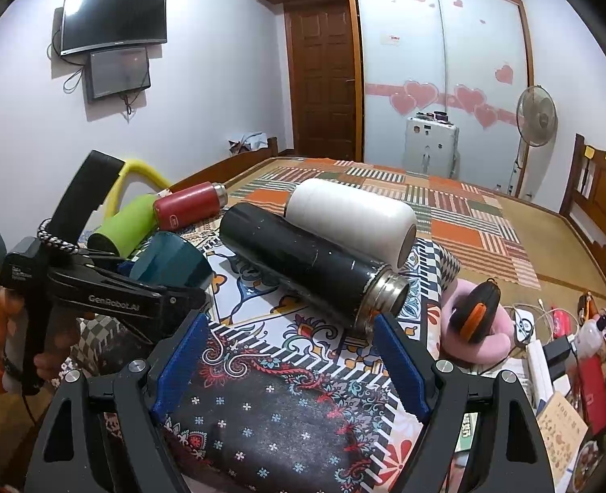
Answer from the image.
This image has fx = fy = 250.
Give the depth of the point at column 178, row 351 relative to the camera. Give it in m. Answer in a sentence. The camera's distance to the point at column 178, row 351 comes out to 0.08 metres.
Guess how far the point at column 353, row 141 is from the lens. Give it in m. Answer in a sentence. The distance from the camera to the point at column 353, row 141 is 2.57 metres.
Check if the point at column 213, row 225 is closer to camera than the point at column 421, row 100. Yep
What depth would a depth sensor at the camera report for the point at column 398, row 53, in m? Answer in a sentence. Looking through the camera, the point at column 398, row 53 is about 1.44 metres away.
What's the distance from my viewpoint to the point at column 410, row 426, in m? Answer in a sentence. Relative to the camera, the point at column 410, row 426 sits at a depth of 0.13 metres.
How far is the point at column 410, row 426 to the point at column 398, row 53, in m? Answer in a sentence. The Euclidean distance from the point at column 410, row 426 to the point at column 398, row 53 measures 2.24 metres.
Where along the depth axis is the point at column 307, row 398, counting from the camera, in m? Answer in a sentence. The photo places the point at column 307, row 398 at a depth of 0.16 metres.
